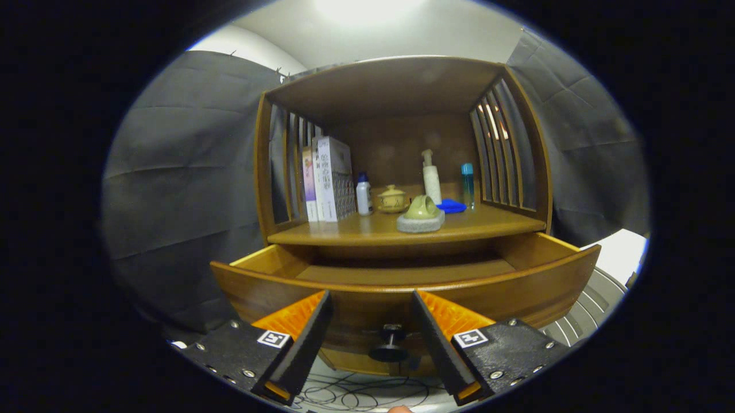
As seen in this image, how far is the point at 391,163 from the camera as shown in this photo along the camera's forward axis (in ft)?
2.026

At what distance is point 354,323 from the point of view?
147 mm

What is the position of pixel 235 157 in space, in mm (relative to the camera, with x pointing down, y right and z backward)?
(-354, -753, -776)

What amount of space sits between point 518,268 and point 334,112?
26.72 inches

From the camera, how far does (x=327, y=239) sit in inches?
12.34

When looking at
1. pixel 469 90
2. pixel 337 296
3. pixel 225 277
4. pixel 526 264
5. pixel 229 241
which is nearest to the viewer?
pixel 337 296

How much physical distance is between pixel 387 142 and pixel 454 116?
0.268 metres

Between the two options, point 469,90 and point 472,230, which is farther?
point 469,90

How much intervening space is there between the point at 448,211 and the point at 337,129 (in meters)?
0.516

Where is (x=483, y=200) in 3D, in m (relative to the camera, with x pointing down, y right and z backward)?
(-0.050, 0.357, -0.534)

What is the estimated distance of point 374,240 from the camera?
0.293 metres

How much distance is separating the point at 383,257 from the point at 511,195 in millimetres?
373

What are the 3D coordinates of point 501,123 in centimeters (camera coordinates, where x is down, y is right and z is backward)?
(-25.0, 30.5, -32.0)

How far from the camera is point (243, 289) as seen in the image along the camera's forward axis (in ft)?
0.535

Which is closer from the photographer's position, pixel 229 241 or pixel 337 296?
pixel 337 296

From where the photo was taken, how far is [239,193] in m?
0.813

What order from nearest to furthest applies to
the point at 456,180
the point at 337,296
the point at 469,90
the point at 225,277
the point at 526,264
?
1. the point at 337,296
2. the point at 225,277
3. the point at 526,264
4. the point at 469,90
5. the point at 456,180

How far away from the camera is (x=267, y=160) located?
1.123ft

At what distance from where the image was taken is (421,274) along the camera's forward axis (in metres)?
0.370

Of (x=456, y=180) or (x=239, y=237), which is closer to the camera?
(x=456, y=180)

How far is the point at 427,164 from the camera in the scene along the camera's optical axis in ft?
1.763

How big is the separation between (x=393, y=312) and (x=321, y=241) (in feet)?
0.691

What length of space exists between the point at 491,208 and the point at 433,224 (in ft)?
0.874
